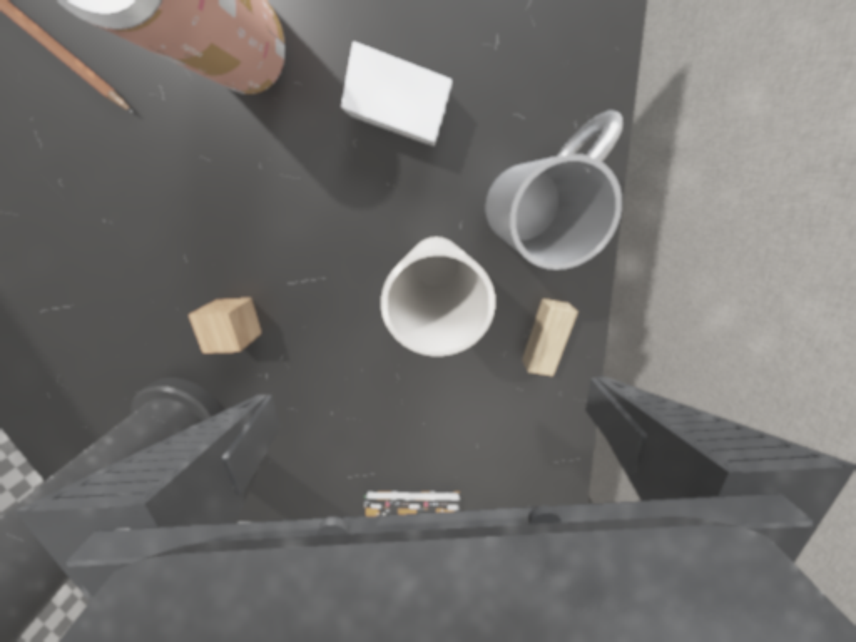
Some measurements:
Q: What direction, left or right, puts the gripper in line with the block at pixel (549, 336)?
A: Right.
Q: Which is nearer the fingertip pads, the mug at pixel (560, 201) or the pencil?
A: The mug.
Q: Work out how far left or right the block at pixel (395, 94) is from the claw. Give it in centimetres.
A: Left 2.0 cm.
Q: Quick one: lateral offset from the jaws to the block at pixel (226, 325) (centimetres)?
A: Left 18.0 cm.
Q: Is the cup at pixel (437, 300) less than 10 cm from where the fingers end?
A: No.
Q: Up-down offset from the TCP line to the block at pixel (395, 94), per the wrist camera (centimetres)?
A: Up 12.2 cm.
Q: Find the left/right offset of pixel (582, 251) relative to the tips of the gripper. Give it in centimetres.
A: Right 10.3 cm.
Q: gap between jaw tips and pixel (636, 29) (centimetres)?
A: 31.3 cm.
